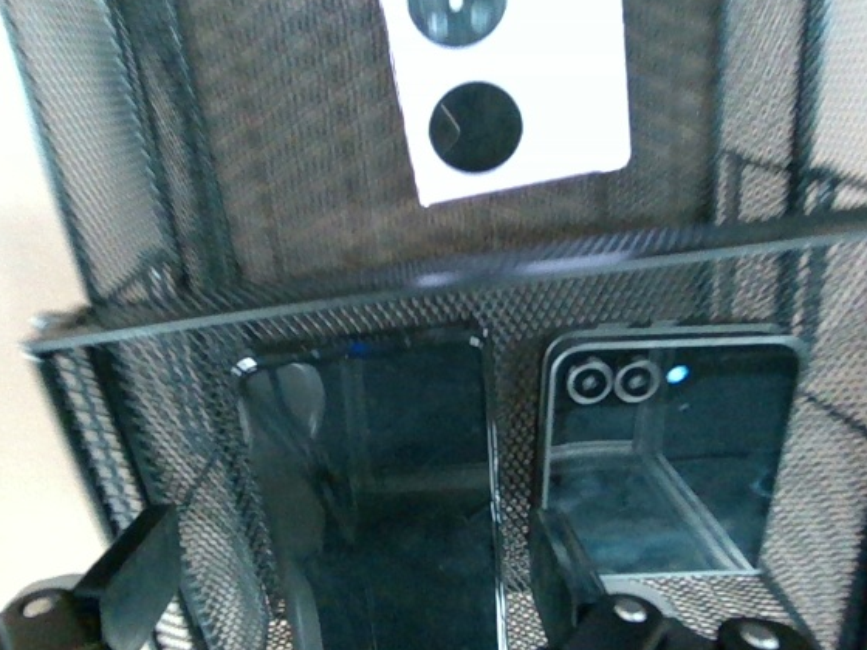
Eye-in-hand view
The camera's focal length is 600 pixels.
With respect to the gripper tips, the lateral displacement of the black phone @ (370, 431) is 0.2 centimeters right.
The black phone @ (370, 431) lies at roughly 18.2 centimeters from the camera.
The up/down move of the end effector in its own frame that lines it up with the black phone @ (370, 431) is 2.0 centimeters up.
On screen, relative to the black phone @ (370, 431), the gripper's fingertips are lower.
